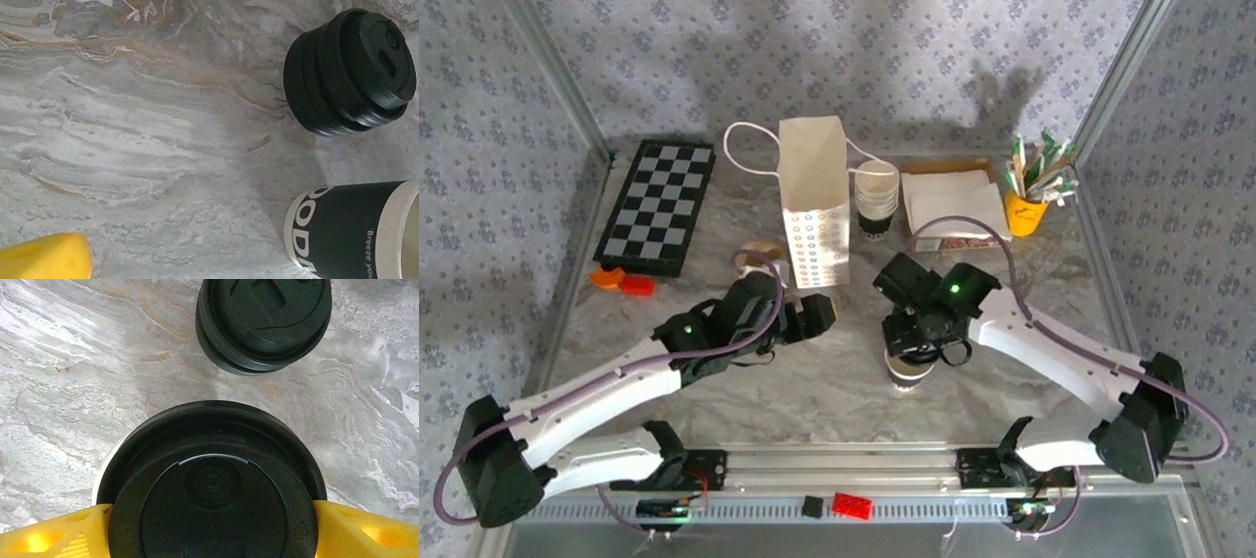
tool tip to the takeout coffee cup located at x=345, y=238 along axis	120 millimeters
